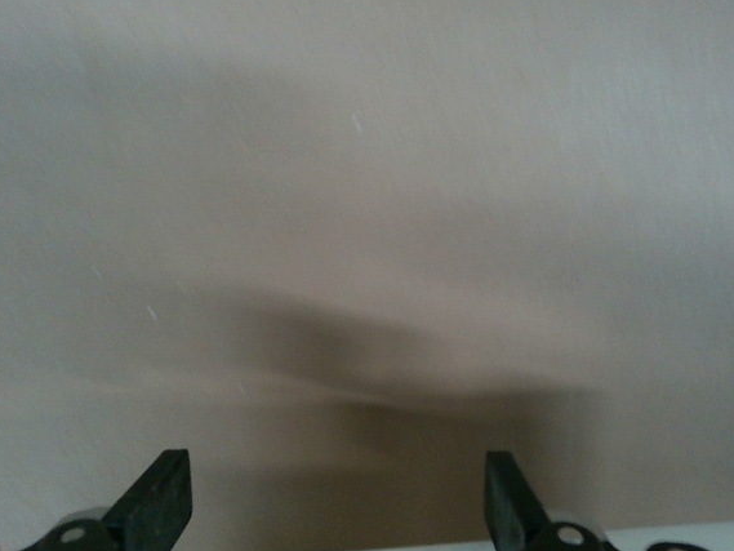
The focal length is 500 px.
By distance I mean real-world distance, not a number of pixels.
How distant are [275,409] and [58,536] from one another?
110 mm

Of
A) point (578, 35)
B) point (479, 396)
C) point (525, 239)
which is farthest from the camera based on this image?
point (479, 396)

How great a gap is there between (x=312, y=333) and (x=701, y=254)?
0.150m

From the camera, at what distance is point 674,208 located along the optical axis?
0.180m

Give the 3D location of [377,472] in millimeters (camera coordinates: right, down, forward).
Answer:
(5, 88, 220)

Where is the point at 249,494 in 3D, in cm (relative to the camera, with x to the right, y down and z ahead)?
(-5.4, 10.1, 22.5)

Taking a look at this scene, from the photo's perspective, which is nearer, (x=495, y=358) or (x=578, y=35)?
(x=578, y=35)

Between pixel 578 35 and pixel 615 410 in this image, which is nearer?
pixel 578 35

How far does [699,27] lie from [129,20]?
0.185m

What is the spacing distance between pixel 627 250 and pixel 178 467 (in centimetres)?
17.0

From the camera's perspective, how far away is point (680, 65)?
6.51 inches

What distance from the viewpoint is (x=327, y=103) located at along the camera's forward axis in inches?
6.75

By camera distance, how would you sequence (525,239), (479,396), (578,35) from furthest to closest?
(479,396) → (525,239) → (578,35)

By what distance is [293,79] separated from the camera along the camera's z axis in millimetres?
169

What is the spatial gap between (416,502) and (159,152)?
0.182 meters

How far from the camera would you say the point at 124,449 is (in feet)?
0.718

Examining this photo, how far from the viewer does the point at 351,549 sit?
235mm

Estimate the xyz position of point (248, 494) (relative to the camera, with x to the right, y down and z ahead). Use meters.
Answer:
(-0.054, 0.101, 0.226)

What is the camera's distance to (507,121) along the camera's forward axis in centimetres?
17.2

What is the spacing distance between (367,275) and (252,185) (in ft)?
0.175

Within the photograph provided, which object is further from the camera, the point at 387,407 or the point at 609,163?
the point at 387,407

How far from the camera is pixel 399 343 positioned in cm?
19.9

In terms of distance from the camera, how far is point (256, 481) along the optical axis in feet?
0.732
